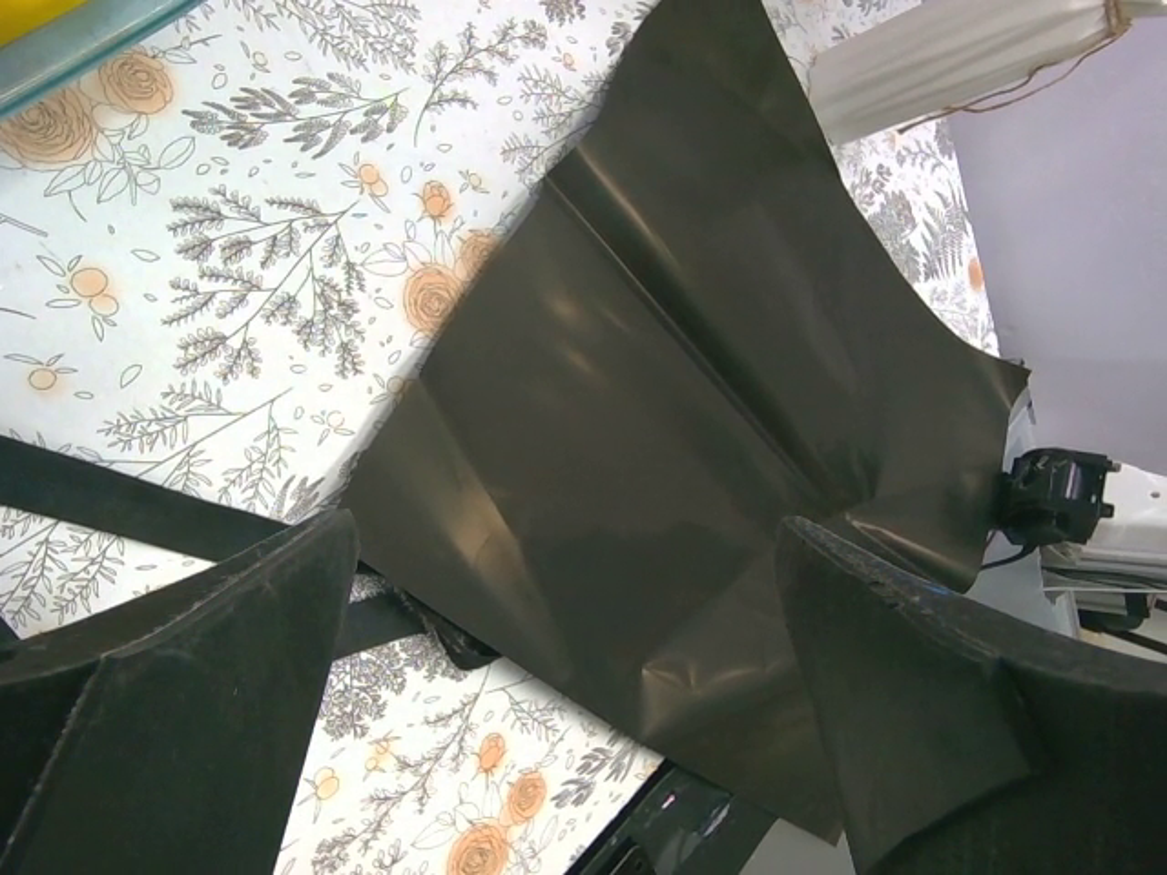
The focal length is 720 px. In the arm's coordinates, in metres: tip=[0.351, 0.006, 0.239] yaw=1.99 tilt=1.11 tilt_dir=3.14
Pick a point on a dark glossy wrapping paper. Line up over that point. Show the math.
Dark glossy wrapping paper: at (695, 356)
Going straight down, the gripper lands at: (252, 513)
Offset right in the image: about 0.295 m
Offset up in the image: about 0.110 m
Image right, in the arm's axes = (cos(yaw), sin(yaw)) = (cos(1.99), sin(1.99)) = (-0.407, 0.913)
Image up, in the arm's axes = (-sin(yaw), cos(yaw)) = (-0.913, -0.407)
Move = offset right * image right + offset up * image up = 0.295 * (-0.407, 0.913) + 0.110 * (-0.913, -0.407) = (-0.220, 0.225) m
Target = tip + move = (0.351, 0.006) + (-0.220, 0.225) = (0.131, 0.231) m
Length of the move = sqrt((-0.220)^2 + 0.225^2) = 0.315 m
Lined up already (within 0.02 m)? 0.315 >= 0.02, so no
